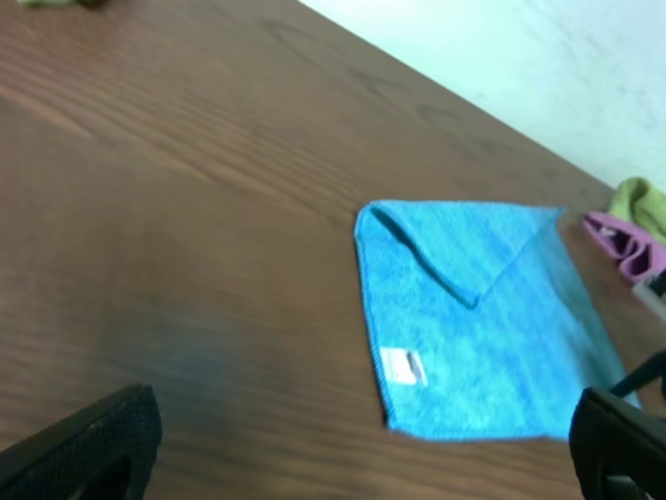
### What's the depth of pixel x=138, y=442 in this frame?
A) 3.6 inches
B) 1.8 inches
A

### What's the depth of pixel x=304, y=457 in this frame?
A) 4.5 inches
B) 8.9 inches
B

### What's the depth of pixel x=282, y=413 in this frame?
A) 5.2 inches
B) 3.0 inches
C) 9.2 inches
C

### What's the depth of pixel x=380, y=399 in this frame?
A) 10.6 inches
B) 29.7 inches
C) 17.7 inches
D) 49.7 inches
A

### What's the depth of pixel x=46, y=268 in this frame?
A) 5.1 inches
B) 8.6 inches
B

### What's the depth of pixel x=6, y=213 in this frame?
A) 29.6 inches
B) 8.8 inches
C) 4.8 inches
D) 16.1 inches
B

